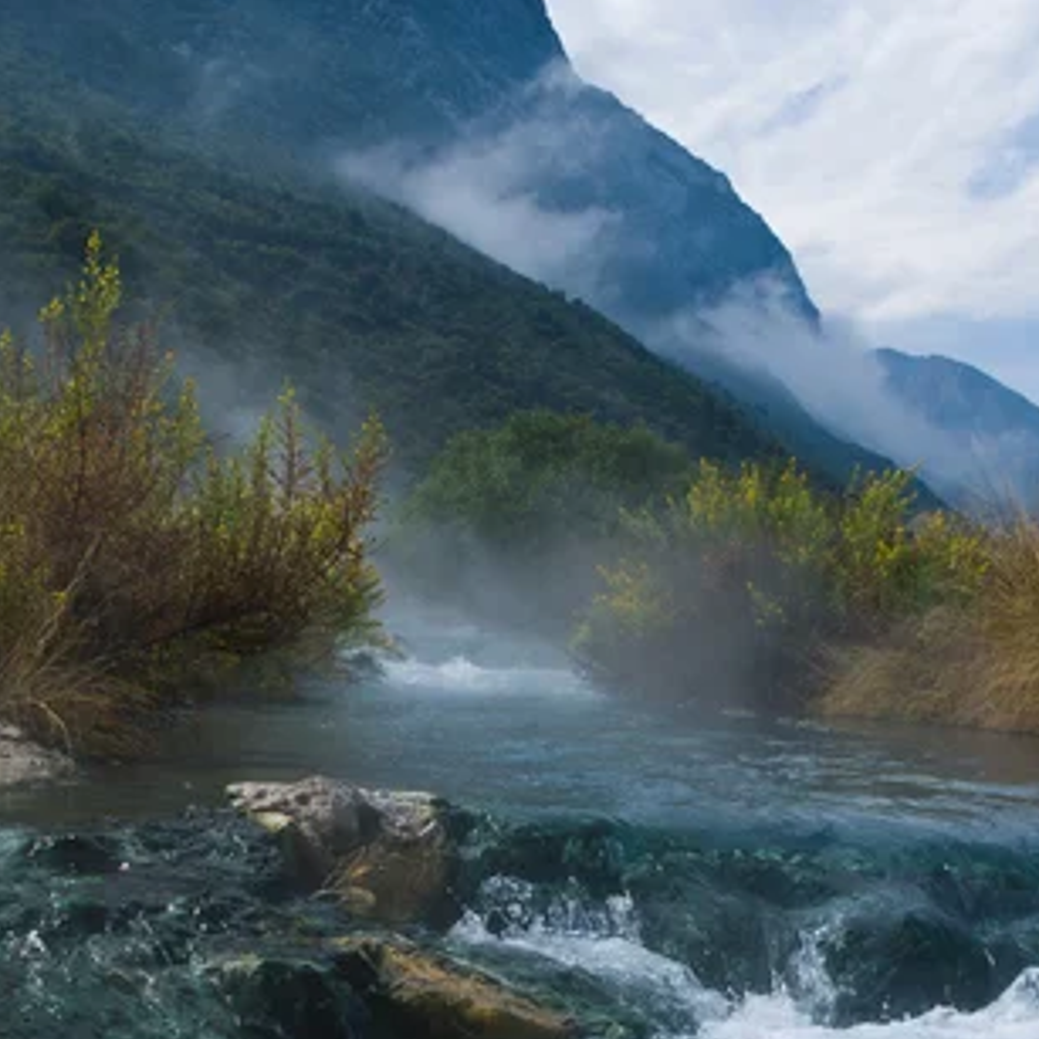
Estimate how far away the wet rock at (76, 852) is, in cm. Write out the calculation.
Edge pixels: (28, 853), (125, 862)
Physical size ≈ 34.4 cm
Apparent size = √((125 − 28)² + (862 − 853)²) = 97 px
Focal length ≈ 1440 px
Distance = focal length × physical size / apparent size = 1440 × 34.4 / 97 = 510.7 cm
